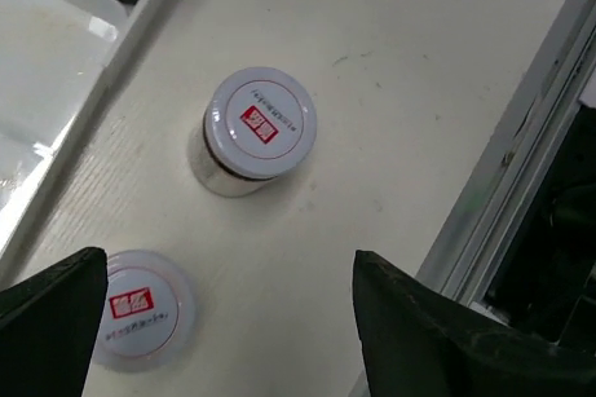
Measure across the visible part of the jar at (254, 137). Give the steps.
Actual size ≈ 5.7 cm
Edges: (213, 96), (288, 171)
Apparent size = √((288 - 213)² + (171 - 96)²) = 106 px
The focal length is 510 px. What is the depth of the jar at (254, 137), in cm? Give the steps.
Distance = focal length × actual size / apparent size = 510 × 5.7 / 106 = 27.4 cm
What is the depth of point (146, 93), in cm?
36.0
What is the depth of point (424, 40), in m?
0.417
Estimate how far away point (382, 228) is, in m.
0.390
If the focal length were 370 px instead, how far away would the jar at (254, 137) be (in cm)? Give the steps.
Distance = focal length × actual size / apparent size = 370 × 5.7 / 106 = 19.9 cm
